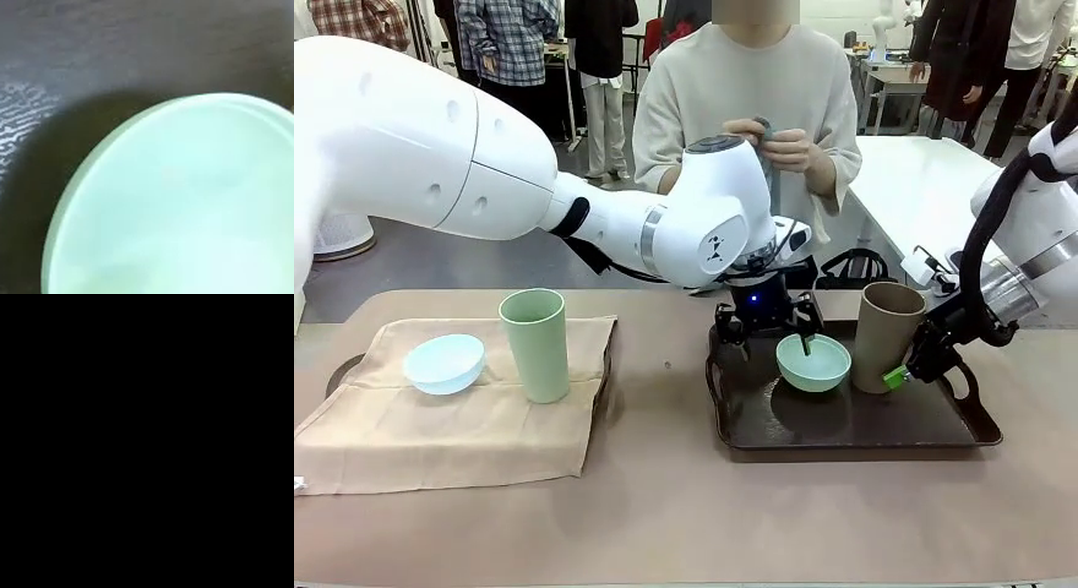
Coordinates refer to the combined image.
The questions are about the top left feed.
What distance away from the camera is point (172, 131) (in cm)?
19.3

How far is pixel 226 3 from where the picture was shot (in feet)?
0.779

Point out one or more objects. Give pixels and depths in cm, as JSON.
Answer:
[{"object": "mint bowl", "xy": [199, 258], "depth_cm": 20.6}]

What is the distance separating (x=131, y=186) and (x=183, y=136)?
0.084 ft

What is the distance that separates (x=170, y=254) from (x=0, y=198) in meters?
0.066

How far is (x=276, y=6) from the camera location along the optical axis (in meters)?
0.255

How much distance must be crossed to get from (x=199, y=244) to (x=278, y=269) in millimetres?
35

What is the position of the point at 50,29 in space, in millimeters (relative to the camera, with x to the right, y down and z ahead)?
(-34, -43, 194)

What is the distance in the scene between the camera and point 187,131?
19.5 cm

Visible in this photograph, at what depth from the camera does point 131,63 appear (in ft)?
0.701

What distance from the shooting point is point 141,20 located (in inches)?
8.43

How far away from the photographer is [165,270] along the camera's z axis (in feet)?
0.660

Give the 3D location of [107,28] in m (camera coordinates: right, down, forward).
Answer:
(-0.014, -0.046, 0.207)

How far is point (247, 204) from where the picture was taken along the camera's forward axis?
0.208 m

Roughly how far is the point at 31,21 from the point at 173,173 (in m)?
0.075
